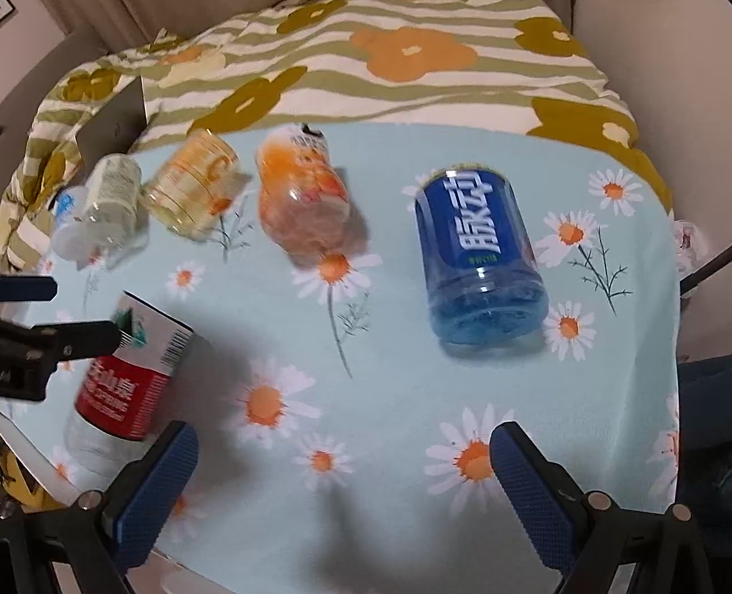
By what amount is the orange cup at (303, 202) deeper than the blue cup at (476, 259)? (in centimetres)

4.1

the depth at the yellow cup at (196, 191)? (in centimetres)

25.0

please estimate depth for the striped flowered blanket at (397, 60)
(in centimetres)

64.1

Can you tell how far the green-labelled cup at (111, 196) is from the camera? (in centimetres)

25.6

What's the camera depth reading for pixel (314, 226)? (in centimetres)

21.6

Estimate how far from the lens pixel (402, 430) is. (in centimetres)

18.7

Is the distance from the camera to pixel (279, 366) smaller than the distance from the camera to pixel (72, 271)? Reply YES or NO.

YES

